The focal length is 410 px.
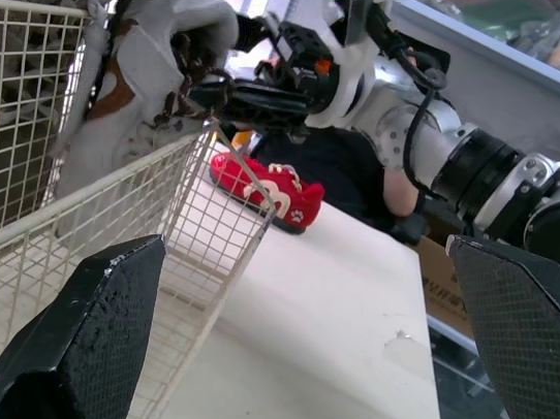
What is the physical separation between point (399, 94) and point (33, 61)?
0.769 ft

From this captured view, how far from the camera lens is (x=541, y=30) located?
1240mm

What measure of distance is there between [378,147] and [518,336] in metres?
0.258

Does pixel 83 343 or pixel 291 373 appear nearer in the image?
pixel 83 343

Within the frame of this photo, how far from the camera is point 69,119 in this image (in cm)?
20.7

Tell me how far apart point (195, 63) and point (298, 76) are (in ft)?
0.229

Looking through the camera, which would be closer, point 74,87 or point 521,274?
point 521,274

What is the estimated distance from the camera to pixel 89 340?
61 mm

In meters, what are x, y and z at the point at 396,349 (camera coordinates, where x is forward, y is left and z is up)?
(0.409, -0.118, -0.142)

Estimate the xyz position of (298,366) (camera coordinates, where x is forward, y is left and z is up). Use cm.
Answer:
(32.4, -1.5, -12.7)

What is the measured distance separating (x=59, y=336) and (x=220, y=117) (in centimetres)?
18.5

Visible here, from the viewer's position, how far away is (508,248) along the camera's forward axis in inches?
3.34

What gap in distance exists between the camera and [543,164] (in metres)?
0.261

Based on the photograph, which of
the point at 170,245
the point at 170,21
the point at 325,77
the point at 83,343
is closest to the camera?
the point at 83,343

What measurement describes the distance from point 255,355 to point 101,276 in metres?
0.264

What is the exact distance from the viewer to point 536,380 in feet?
0.226

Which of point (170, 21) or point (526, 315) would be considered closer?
point (526, 315)

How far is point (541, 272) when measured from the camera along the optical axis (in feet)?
0.239

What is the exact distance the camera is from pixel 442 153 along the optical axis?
0.944 feet

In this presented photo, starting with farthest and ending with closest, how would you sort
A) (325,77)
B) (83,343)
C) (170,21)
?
1. (325,77)
2. (170,21)
3. (83,343)

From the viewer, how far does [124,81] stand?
198 millimetres

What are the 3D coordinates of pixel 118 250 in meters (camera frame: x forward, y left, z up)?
(0.081, 0.033, -0.008)

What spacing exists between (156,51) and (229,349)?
21.5cm
